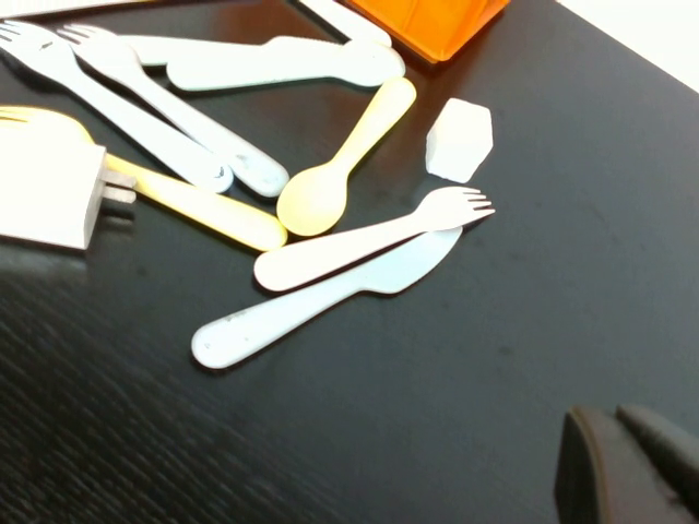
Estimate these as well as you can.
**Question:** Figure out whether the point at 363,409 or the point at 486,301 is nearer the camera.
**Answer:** the point at 363,409

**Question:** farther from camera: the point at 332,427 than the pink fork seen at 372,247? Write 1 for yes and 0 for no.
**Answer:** 0

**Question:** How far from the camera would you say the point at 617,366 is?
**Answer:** about 369 mm

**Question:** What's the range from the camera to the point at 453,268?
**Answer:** about 370 mm

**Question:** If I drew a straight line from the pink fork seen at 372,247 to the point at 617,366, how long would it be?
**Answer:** about 151 mm

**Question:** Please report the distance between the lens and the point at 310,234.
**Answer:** about 343 mm

